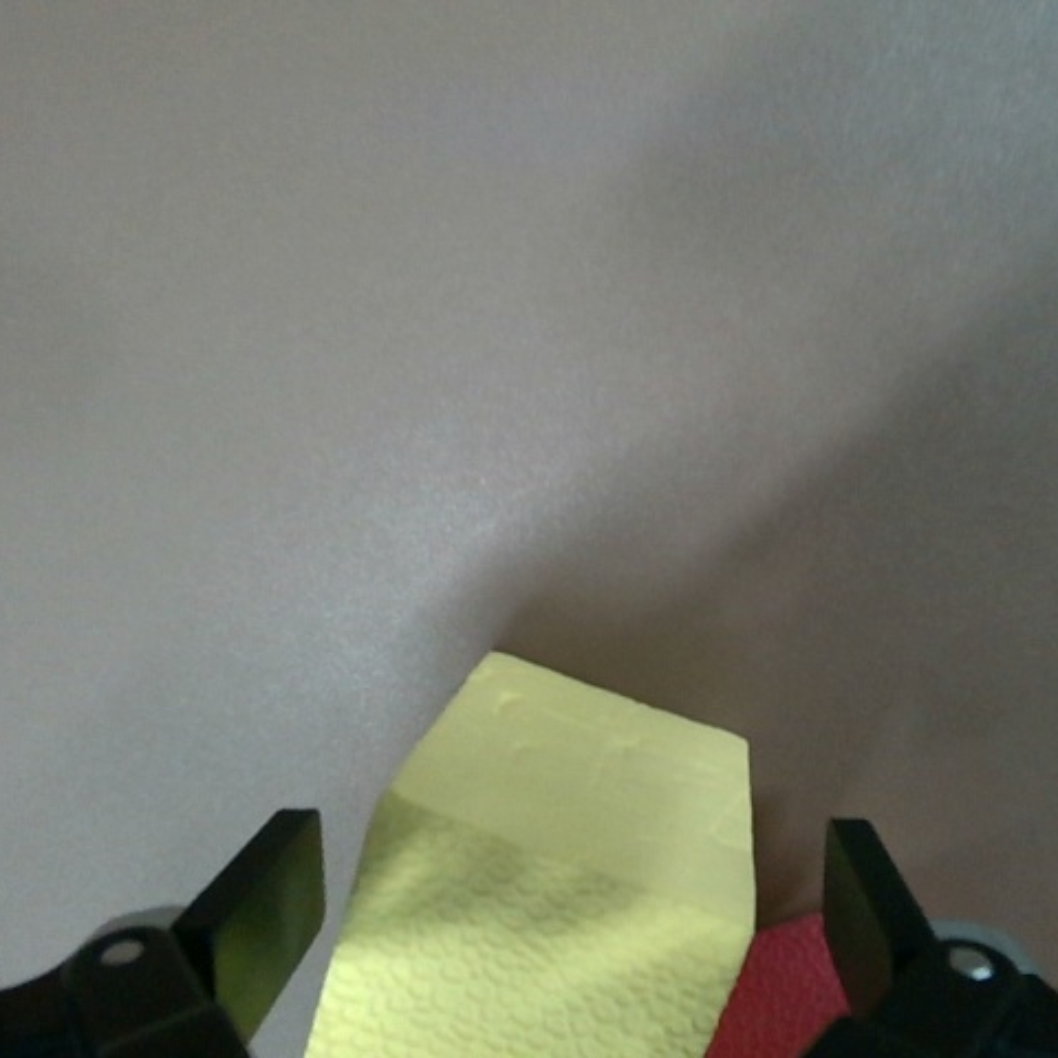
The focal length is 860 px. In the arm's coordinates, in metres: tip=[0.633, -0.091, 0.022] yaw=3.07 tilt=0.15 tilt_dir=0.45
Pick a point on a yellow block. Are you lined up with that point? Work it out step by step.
Yellow block: at (567, 869)
Where the gripper would land: (574, 861)
Error right in the image ~ 0.006 m
Error up in the image ~ 0.019 m
Image right, in the arm's axes = (cos(yaw), sin(yaw)) = (cos(3.07), sin(3.07)) = (-0.997, 0.072)
Image up, in the arm's axes = (-sin(yaw), cos(yaw)) = (-0.072, -0.997)
Move = error right * image right + error up * image up = 0.006 * (-0.997, 0.072) + 0.019 * (-0.072, -0.997) = (-0.007, -0.019) m
Goal = tip + move = (0.633, -0.091) + (-0.007, -0.019) = (0.626, -0.110) m
Length of the move = sqrt((-0.007)**2 + (-0.019)**2) = 0.02025 m
Lined up (within 0.02 m)? 0.02025 >= 0.02, so no
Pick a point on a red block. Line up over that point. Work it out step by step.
Red block: at (799, 992)
Where the gripper would land: (574, 861)
Error right in the image ~ 0.042 m
Error up in the image ~ -0.029 m
Image right, in the arm's axes = (cos(yaw), sin(yaw)) = (cos(3.07), sin(3.07)) = (-0.997, 0.072)
Image up, in the arm's axes = (-sin(yaw), cos(yaw)) = (-0.072, -0.997)
Move = error right * image right + error up * image up = 0.042 * (-0.997, 0.072) + (-0.029) * (-0.072, -0.997) = (-0.040, 0.032) m
Goal = tip + move = (0.633, -0.091) + (-0.040, 0.032) = (0.593, -0.059) m
Length of the move = sqrt((-0.040)**2 + 0.032**2) = 0.051 m
Already lined up (within 0.02 m)? 0.051 >= 0.02, so no
